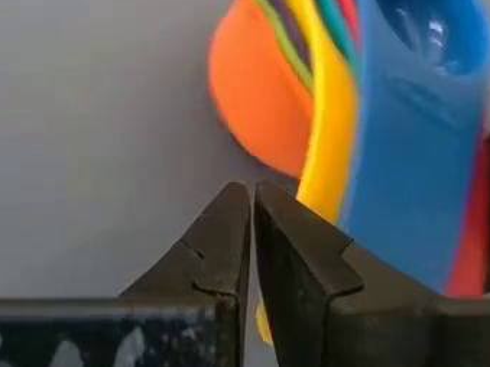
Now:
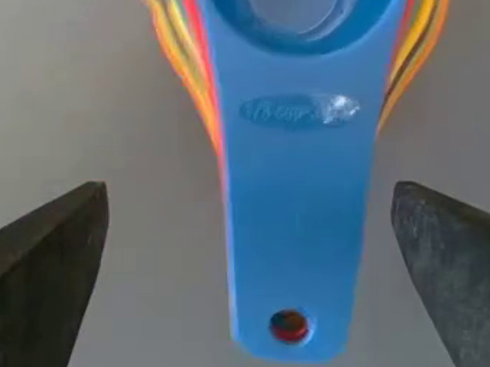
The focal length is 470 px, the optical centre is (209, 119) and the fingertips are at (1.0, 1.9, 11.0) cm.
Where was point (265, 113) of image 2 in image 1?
[402, 90]
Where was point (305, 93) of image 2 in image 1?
[434, 91]
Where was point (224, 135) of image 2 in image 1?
[369, 90]
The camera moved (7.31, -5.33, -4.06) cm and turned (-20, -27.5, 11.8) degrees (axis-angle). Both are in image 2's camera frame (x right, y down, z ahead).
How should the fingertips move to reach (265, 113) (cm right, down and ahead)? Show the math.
In image 1: (402, 90)
Lens distortion: small
Corrected for the turn = (402, 90) rotated by (20, 27.5, -11.8) degrees = (786, -246)
Disparity in x = 786 - 265 = 521 px
Pixels from centre = 786 - 209 = 577 px
Depth = (focal length · move right - pixels from centre · move ahead) / disparity = (470 · 7.31 - 577 · (-4.06)) / 521 = (3435.7 - (-2342.62)) / 521 = 5778.32 / 521 = 11.1 cm
Right of the camera = (x - centre x) · depth / focal length = (265 - 209) · 11.1 / 470 = 1.3 cm
Down from the camera = (y - centre y) · depth / focal length = (113 - 119) · 11.1 / 470 = -0.1 cm
From the fingertips = (right, down, depth) - fingertips = (1.3, -0.1, 11.1) - (1.0, 1.9, 11.0) = (0.3, -2.0, 0.1) cm
Would the fingertips close on that exact spot? no
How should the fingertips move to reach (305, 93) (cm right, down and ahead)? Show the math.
In image 1: (434, 91)
Lens distortion: small
Corrected for the turn = (434, 91) rotated by (20, 27.5, -11.8) degrees = (867, -271)
Disparity in x = 867 - 305 = 562 px
Pixels from centre = 867 - 209 = 658 px
Depth = (focal length · move right - pixels from centre · move ahead) / disparity = (470 · 7.31 - 658 · (-4.06)) / 562 = (3435.7 - (-2671.48)) / 562 = 6107.18 / 562 = 10.9 cm
Right of the camera = (x - centre x) · depth / focal length = (305 - 209) · 10.9 / 470 = 2.2 cm
Down from the camera = (y - centre y) · depth / focal length = (93 - 119) · 10.9 / 470 = -0.6 cm
From the fingertips = (right, down, depth) - fingertips = (2.2, -0.6, 10.9) - (1.0, 1.9, 11.0) = (1.2, -2.5, -0.1) cm
Would the fingertips close on that exact spot? no
